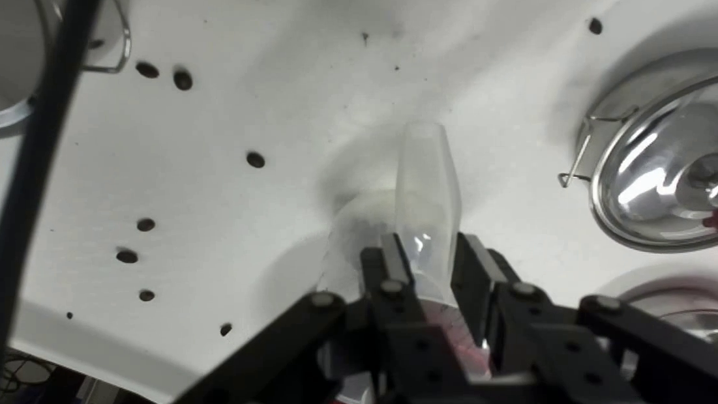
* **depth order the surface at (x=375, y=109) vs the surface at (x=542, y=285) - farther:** The surface at (x=542, y=285).
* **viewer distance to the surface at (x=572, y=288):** 332 millimeters.
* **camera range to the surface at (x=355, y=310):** 126 millimeters.
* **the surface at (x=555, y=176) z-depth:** 276 millimeters.
